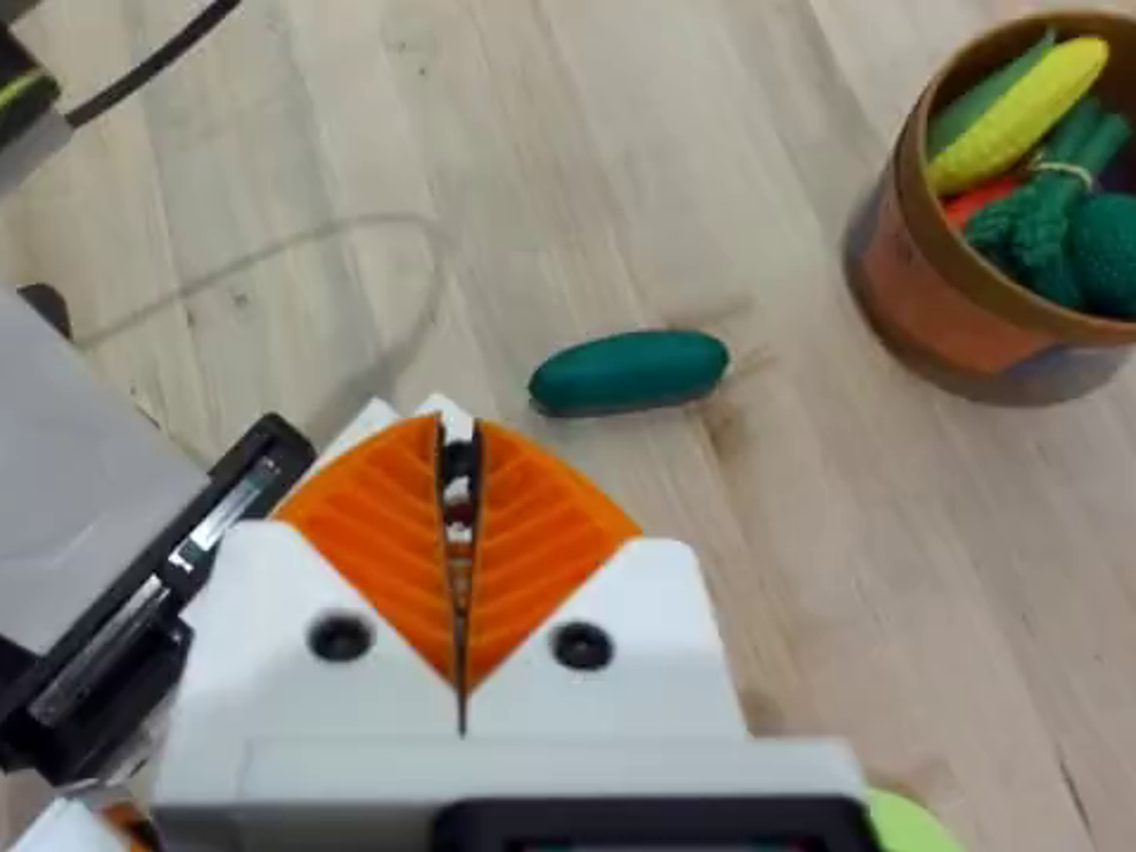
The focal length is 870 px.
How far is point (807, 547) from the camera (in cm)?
39.8
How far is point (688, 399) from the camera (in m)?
0.417
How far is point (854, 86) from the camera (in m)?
0.463
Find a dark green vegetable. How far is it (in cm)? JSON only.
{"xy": [629, 371], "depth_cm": 39.5}
